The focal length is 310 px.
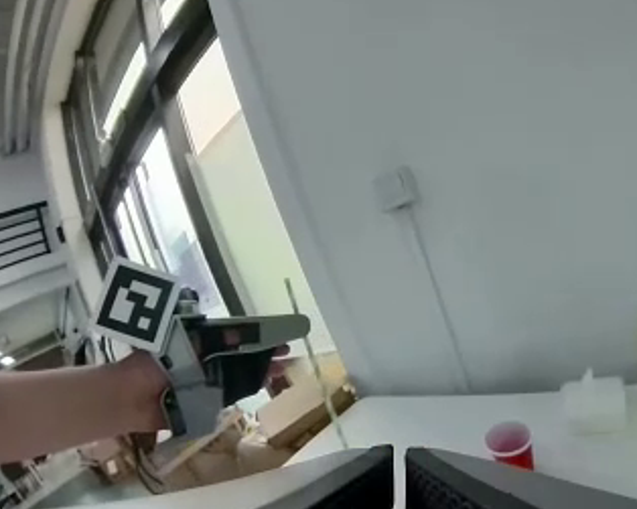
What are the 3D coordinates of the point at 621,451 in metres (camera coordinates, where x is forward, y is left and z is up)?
(0.225, -0.386, -0.256)

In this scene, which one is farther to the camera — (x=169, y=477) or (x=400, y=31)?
(x=169, y=477)

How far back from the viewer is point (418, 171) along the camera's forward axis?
63.8 centimetres

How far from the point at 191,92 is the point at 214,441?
5.900 feet

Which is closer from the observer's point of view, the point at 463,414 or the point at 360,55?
the point at 463,414

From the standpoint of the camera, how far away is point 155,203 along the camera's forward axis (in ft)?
6.980

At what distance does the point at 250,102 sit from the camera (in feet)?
2.921

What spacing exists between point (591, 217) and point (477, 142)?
0.266 meters

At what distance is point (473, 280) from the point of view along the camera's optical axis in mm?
601

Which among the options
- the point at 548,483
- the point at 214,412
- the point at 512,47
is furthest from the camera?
the point at 512,47

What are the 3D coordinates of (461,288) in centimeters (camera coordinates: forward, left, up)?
(62.1, -31.1, -7.2)

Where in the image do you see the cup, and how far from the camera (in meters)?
(508, 447), 0.312 meters

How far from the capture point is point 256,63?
2.879 ft

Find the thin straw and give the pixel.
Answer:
[315,366]

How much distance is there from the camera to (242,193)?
58.36 inches

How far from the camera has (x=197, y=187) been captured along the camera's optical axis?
1709mm

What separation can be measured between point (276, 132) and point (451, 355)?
2.485 feet

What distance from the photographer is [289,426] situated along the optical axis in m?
0.762

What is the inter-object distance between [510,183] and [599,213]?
0.181 m
